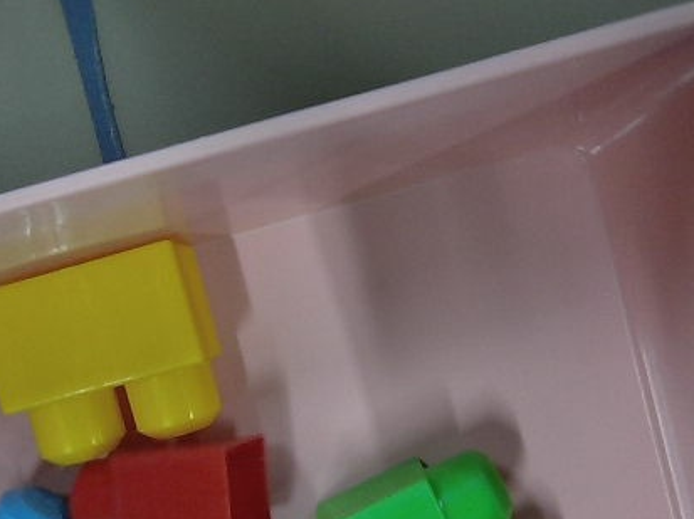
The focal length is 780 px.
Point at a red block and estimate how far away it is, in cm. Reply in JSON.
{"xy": [160, 499], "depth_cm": 23.6}
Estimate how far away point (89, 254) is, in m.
0.225
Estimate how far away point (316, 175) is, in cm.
20.4
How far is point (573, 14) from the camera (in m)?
0.255
